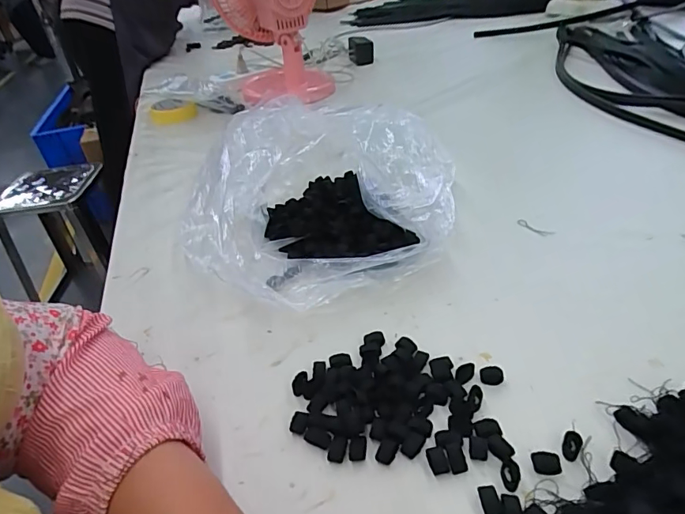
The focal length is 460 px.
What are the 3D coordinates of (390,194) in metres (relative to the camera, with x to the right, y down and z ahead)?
(0.048, -0.063, 0.462)

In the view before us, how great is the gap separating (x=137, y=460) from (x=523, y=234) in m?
0.42

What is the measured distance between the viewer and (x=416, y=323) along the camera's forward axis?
398 millimetres

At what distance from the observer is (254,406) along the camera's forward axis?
337 mm

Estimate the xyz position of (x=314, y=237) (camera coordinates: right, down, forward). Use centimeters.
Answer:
(-3.0, -2.0, 48.0)

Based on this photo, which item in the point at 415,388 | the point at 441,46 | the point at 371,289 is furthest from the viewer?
the point at 441,46

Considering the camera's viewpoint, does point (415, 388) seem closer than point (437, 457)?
No

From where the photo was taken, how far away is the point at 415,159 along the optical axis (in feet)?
1.67

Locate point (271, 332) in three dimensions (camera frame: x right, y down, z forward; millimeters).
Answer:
(-63, 67, 401)

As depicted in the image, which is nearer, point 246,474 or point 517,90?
point 246,474

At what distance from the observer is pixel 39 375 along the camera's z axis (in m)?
0.26

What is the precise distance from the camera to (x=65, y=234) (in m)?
1.78

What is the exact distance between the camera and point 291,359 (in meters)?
0.37

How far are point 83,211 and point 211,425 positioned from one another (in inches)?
53.43

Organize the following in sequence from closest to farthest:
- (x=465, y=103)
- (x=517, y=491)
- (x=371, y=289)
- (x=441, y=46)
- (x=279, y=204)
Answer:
1. (x=517, y=491)
2. (x=371, y=289)
3. (x=279, y=204)
4. (x=465, y=103)
5. (x=441, y=46)

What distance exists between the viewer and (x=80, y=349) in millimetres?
286

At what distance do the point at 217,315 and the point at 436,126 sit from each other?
1.726ft

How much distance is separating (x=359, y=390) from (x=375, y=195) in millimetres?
212

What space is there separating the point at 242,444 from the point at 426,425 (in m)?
0.13

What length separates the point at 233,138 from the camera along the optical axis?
0.56m

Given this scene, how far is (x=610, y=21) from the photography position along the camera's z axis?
1.12 metres

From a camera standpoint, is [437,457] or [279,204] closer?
[437,457]

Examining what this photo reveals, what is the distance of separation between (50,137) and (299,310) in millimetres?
1992
